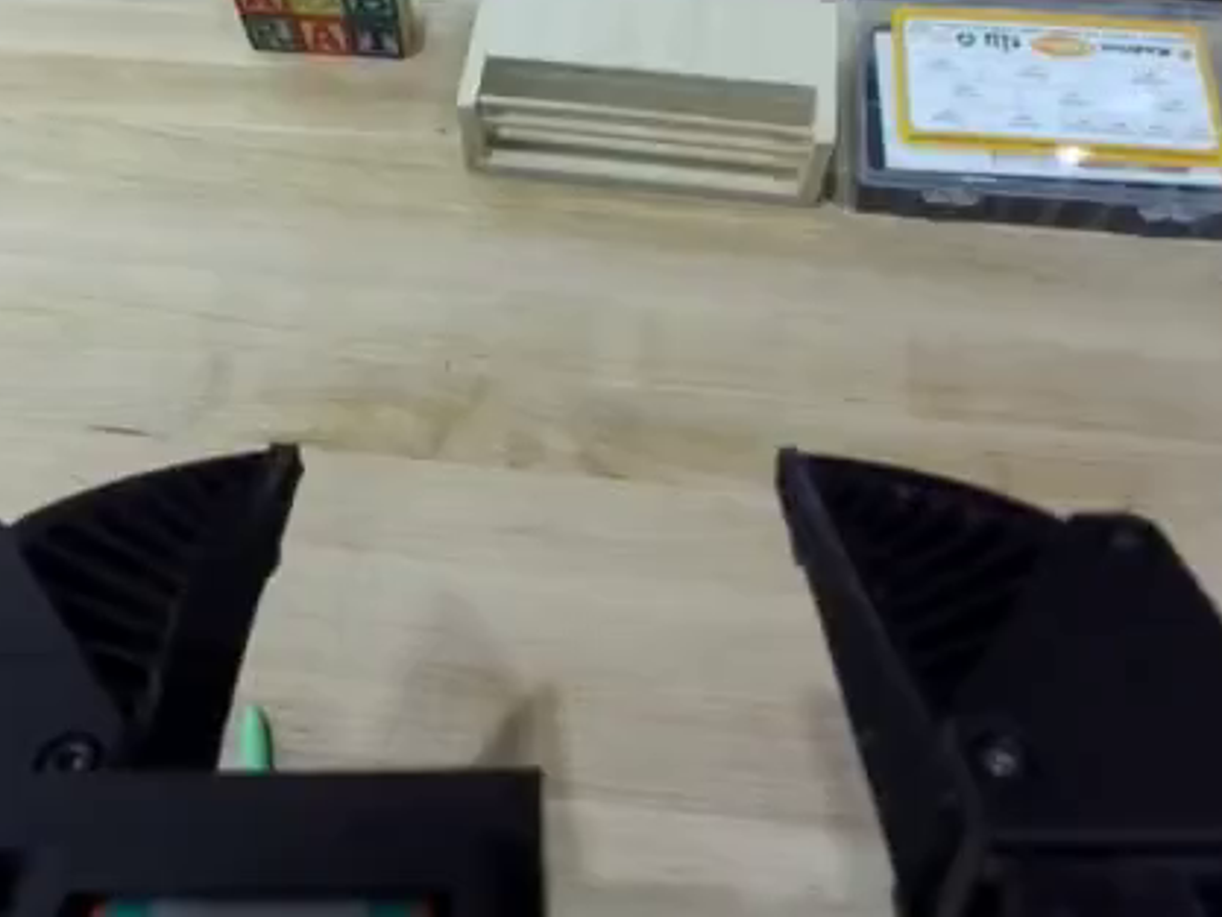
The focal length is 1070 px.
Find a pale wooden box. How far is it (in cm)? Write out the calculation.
Pixel: (649, 68)
Edges: (467, 60), (838, 92)
Apparent span = √((838 − 467)² + (92 − 60)²) = 372 px
Physical span ≈ 18.5 cm
Depth = focal length × physical span / apparent span = 1070 × 18.5 / 372 = 53.2 cm
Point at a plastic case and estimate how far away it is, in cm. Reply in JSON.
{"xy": [1032, 186], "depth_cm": 52.2}
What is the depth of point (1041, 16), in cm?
56.3
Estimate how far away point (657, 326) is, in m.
0.528
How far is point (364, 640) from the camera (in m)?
0.459
